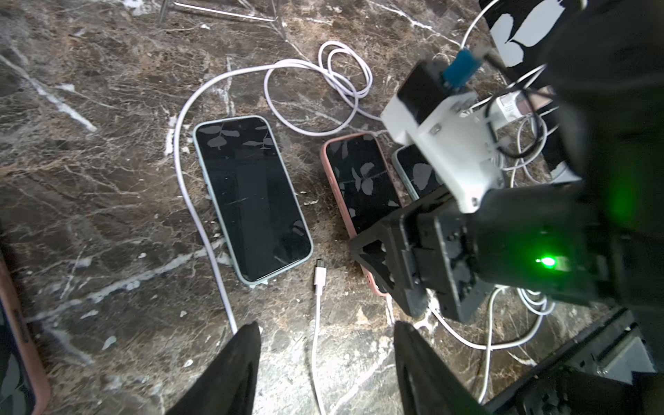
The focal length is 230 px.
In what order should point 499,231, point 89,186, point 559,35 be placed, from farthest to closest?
point 89,186
point 499,231
point 559,35

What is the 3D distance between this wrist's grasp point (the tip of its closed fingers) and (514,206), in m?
0.11

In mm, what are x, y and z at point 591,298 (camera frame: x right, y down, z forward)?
(115, 40, 100)

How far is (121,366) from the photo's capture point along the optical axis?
0.16 metres

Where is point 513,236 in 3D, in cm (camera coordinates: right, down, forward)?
(9.4, 1.7, 11.6)

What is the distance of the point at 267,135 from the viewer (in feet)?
0.80

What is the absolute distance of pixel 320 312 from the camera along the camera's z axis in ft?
0.74

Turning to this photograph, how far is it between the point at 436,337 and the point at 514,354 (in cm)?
13.5

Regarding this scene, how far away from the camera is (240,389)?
0.254 feet

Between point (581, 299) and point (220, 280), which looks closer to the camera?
point (581, 299)

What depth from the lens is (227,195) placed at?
0.701ft

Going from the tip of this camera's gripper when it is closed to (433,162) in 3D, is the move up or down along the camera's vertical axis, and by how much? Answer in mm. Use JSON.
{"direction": "up", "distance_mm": 73}

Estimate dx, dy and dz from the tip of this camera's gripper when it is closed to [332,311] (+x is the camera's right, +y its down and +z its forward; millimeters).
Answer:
(6, 52, 136)

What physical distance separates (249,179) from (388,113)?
0.14 m

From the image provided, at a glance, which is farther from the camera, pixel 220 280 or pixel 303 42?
pixel 303 42

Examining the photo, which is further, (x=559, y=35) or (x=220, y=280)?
(x=220, y=280)

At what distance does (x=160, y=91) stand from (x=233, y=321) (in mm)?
213

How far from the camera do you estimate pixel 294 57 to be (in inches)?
11.87

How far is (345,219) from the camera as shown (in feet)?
0.77

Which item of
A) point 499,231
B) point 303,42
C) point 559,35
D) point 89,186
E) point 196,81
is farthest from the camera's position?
point 303,42

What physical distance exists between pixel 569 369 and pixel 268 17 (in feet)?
1.98

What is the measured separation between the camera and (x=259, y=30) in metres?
0.29

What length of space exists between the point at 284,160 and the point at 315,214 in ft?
0.21

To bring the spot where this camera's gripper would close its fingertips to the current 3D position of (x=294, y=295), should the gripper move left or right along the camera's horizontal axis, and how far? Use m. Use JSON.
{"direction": "left", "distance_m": 0.031}

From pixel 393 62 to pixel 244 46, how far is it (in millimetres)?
237

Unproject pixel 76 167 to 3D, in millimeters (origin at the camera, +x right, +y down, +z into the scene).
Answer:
(-196, -25, 182)

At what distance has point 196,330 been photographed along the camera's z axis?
18.4cm
